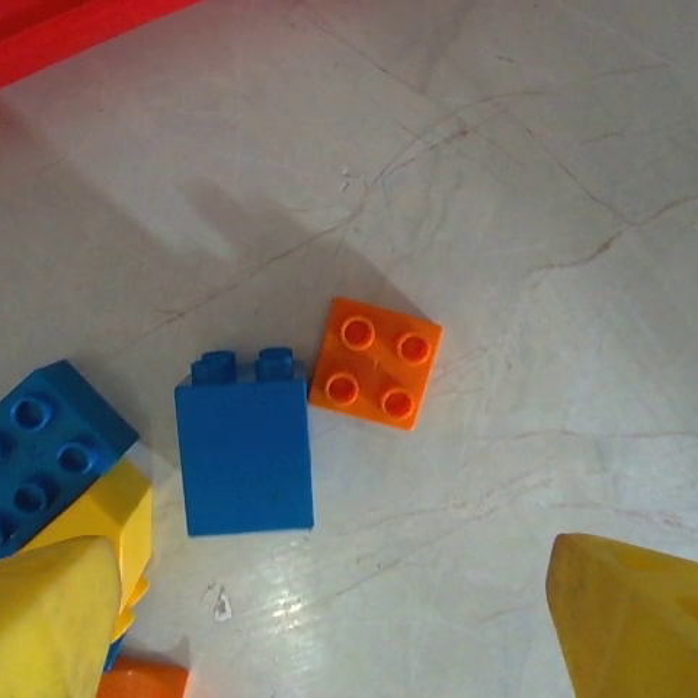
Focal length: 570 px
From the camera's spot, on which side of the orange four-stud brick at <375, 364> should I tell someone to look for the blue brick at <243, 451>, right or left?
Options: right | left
left
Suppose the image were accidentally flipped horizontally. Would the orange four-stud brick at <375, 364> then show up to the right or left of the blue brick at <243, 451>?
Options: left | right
left
